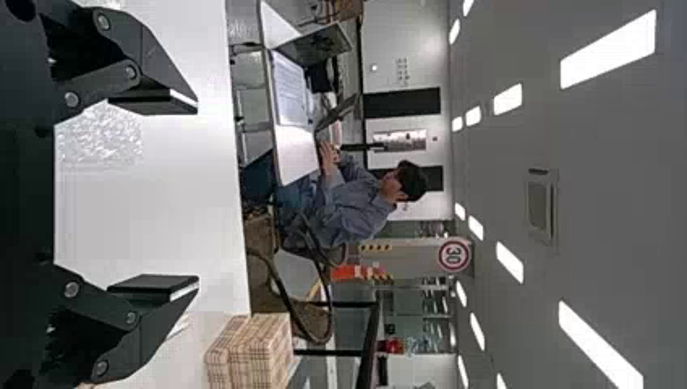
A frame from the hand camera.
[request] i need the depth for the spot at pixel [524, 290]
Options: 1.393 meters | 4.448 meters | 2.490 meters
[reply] 4.448 meters
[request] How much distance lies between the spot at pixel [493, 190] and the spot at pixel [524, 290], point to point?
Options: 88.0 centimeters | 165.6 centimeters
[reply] 165.6 centimeters
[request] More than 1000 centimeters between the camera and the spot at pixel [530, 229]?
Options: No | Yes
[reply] No
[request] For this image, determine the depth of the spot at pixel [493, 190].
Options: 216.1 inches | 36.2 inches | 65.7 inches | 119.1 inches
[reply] 216.1 inches
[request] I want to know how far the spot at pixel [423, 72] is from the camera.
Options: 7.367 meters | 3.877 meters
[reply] 7.367 meters
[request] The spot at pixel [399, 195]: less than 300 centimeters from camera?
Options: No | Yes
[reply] Yes
